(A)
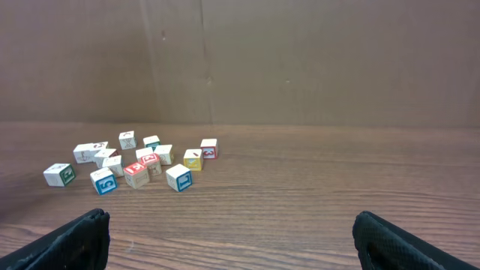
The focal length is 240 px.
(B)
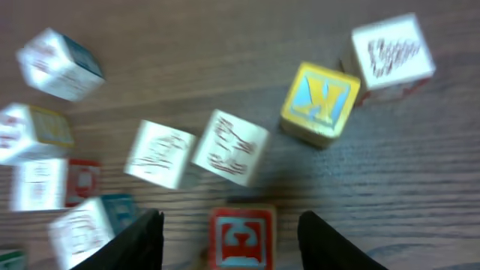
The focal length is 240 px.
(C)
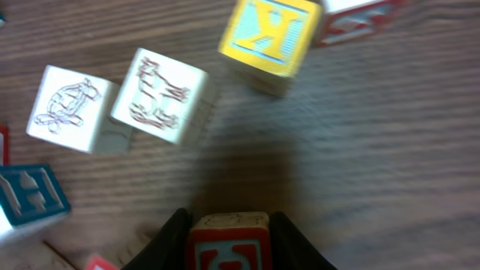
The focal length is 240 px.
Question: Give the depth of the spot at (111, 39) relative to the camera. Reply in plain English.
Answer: Maybe 13.1 centimetres.

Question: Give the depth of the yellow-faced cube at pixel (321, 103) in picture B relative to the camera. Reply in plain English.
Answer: Approximately 11.5 centimetres.

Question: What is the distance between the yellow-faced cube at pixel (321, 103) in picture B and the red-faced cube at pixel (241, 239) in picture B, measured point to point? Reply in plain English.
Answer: It's about 7.3 centimetres.

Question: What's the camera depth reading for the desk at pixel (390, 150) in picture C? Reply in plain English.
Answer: Maybe 11.0 centimetres.

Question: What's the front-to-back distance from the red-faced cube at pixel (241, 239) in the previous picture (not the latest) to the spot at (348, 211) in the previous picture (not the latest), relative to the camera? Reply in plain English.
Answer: That's about 2.1 centimetres.

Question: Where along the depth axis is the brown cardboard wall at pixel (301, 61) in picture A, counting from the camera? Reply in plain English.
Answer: Its depth is about 54.8 centimetres.

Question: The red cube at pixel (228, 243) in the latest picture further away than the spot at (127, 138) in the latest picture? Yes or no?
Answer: no

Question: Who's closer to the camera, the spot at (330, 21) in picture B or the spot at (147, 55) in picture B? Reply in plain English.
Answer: The spot at (330, 21) in picture B is the nearer one.

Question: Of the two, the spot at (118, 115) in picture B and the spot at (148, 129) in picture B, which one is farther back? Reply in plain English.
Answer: The spot at (118, 115) in picture B is deeper.

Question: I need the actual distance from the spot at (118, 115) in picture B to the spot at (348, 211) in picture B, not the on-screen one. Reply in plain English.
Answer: My estimate is 16.2 centimetres.

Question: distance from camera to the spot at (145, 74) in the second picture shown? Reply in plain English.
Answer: The depth is 17.5 centimetres.

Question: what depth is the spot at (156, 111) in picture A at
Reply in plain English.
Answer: Depth: 66.5 centimetres.

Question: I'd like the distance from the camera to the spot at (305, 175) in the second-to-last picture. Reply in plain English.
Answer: Somewhere near 14.0 centimetres.

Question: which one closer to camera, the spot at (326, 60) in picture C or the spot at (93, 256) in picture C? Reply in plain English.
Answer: The spot at (93, 256) in picture C, I think.

